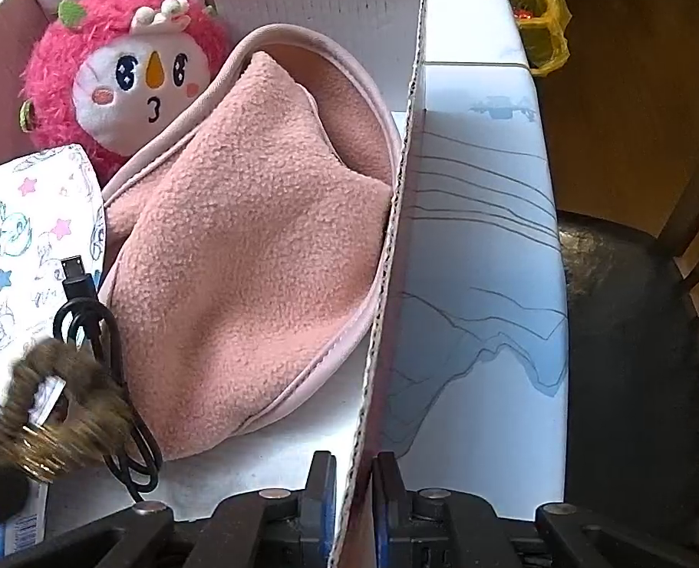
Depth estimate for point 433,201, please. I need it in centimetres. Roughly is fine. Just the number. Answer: 26
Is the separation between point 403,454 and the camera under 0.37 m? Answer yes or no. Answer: yes
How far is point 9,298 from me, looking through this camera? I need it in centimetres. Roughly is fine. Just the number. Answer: 18
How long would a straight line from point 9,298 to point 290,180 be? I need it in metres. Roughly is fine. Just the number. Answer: 0.11
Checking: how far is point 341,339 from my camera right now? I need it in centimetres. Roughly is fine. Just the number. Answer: 20
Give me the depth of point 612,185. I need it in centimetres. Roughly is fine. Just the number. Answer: 114
